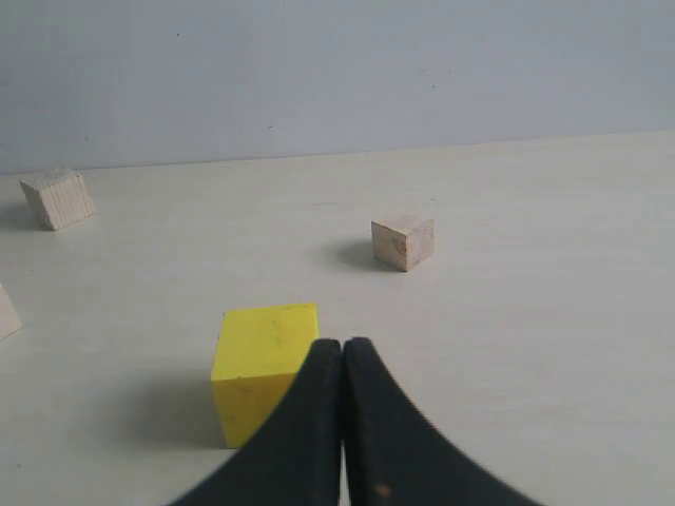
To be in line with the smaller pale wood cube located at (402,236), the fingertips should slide 2.3in to the right.
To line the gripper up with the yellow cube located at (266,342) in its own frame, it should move 1.6in to the left and 3.8in down.
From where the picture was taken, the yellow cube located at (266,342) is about 12.2in away.
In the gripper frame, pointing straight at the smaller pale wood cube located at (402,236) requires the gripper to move down.
